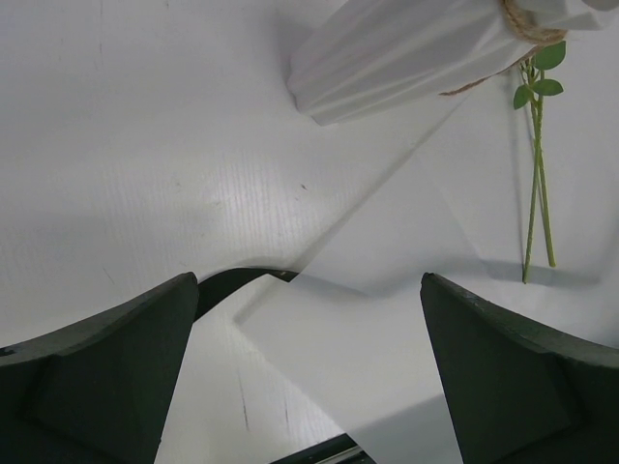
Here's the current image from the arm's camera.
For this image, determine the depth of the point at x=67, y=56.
10.6 in

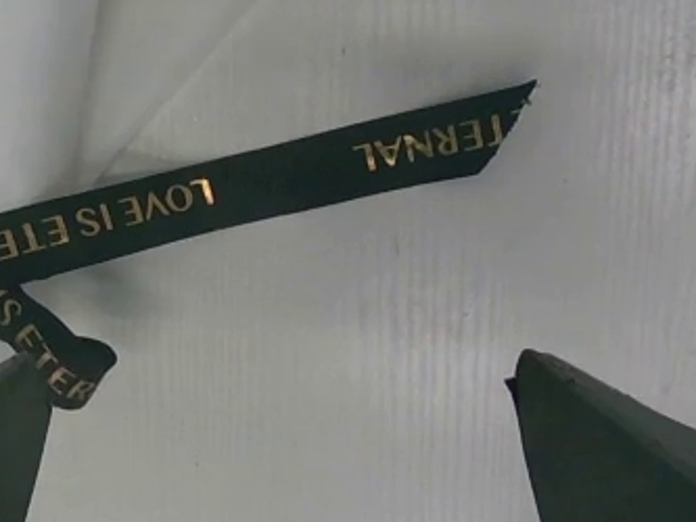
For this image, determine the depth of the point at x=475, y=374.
11.5 in

